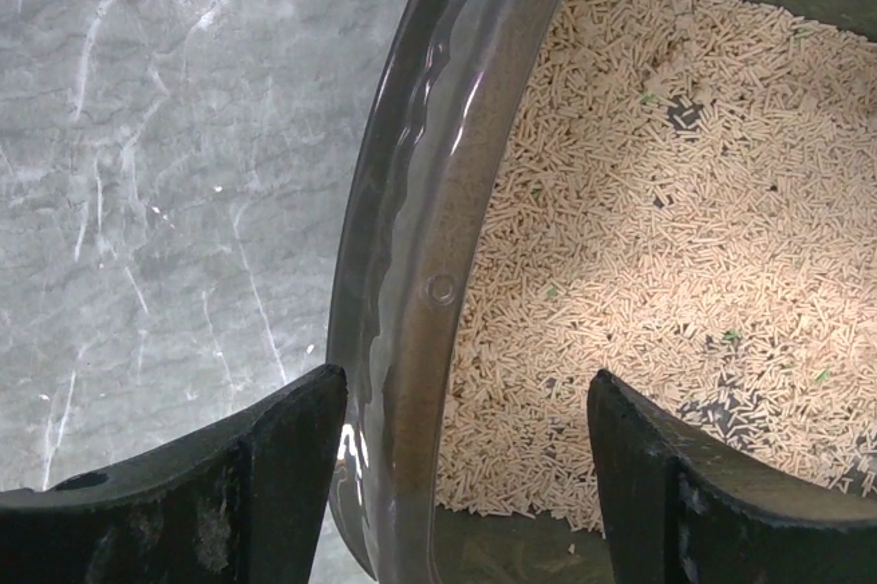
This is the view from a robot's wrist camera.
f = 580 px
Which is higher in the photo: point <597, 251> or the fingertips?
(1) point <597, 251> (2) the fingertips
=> 1
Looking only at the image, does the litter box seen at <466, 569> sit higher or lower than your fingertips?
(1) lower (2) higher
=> 1
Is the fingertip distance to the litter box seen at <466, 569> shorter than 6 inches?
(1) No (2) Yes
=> 2
